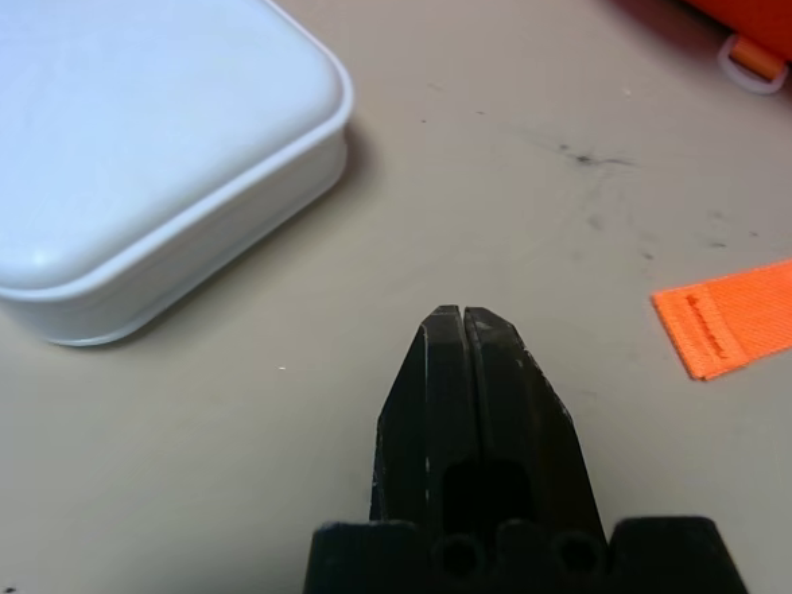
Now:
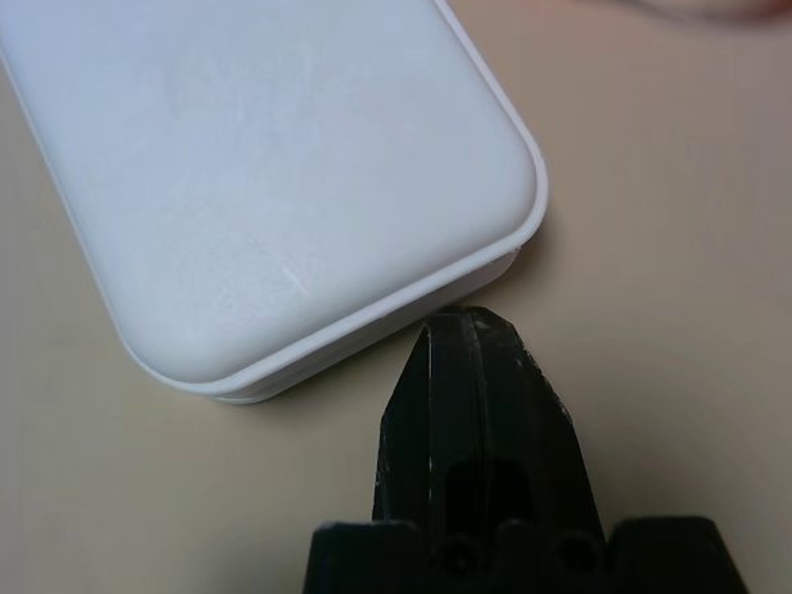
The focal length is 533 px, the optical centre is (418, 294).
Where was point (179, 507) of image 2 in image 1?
[30, 424]
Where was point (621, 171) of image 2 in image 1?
[374, 72]
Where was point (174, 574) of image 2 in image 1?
[41, 485]
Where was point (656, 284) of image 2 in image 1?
[425, 146]
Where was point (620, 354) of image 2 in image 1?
[411, 200]
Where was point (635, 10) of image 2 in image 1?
out of view
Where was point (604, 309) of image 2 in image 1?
[388, 170]
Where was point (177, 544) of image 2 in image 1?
[37, 458]
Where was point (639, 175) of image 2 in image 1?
[389, 73]
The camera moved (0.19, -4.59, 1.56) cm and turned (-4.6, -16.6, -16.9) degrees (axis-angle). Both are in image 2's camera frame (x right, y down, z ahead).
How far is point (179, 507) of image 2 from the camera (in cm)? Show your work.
In image 1: (30, 424)
Lens distortion: small
Without the rotation = (30, 424) rotated by (4.6, 16.6, 16.9) degrees = (219, 285)
Parallax in y = 285 − 507 = -222 px
Pixels from centre = 285 − 294 = -9 px
Depth = (focal length × move down − pixels from centre × move ahead) ÷ parallax = (533 × (-4.59) − (-9) × 1.56) ÷ (-222) = (-2446.47 − (-14.04)) ÷ (-222) = -2432.43 ÷ (-222) = 11.0 cm
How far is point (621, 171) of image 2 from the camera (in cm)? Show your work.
In image 1: (374, 72)
Lens distortion: small
Without the rotation = (374, 72) rotated by (4.6, 16.6, 16.9) degrees = (609, 31)
Parallax in y = 31 − 171 = -140 px
Pixels from centre = 31 − 294 = -263 px
Depth = (focal length × move down − pixels from centre × move ahead) ÷ parallax = (533 × (-4.59) − (-263) × 1.56) ÷ (-140) = (-2446.47 − (-410.28)) ÷ (-140) = -2036.19 ÷ (-140) = 14.5 cm
